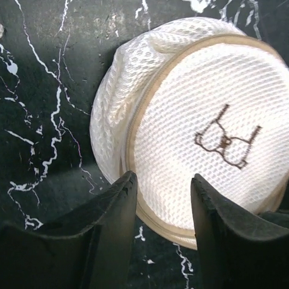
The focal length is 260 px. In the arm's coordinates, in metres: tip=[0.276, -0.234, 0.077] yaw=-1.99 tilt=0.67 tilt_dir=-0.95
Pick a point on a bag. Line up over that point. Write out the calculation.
Bag: pixel (217, 120)
Spot straight below the gripper: (145, 158)
Gap right in the image ≈ 0.058 m
Gap up in the image ≈ 0.022 m
Image right, in the arm's axes = (cos(yaw), sin(yaw)) = (cos(-1.99), sin(-1.99)) = (-0.407, -0.913)
Image up, in the arm's axes = (-sin(yaw), cos(yaw)) = (0.913, -0.407)
Move = gap right × image right + gap up × image up = 0.058 × (-0.407, -0.913) + 0.022 × (0.913, -0.407) = (-0.004, -0.062) m
Goal = tip + move = (0.276, -0.234) + (-0.004, -0.062) = (0.272, -0.296) m
Length of the move = √((-0.004)² + (-0.062)²) = 0.062 m
Lined up before the move (within 0.02 m)? 0.062 ≥ 0.02, so no
